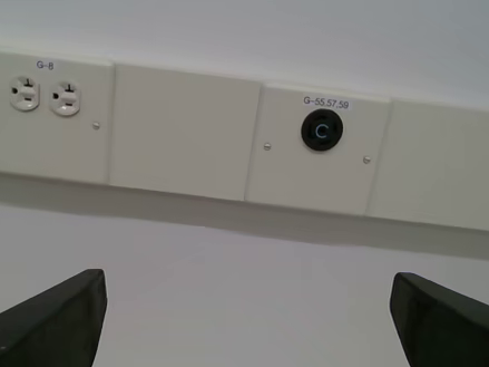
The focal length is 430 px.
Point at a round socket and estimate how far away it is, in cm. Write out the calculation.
Pixel: (322, 127)
Endpoints: (306, 145), (337, 114)
Size in pixels = √((337 − 306)² + (145 − 114)²) = 44 px
Real size ≈ 4.2 cm
Depth = focal length × real size ÷ size in pixels = 430 × 4.2 ÷ 44 = 41.0 cm
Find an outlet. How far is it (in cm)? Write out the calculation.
Pixel: (22, 86)
Endpoints: (25, 76), (25, 110)
Size in pixels = 110 − 76 = 34 px
Real size ≈ 3.3 cm
Depth = focal length × real size ÷ size in pixels = 430 × 3.3 ÷ 34 = 41.7 cm
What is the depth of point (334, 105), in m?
0.425
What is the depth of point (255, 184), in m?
0.453
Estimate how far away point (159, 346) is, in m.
0.570
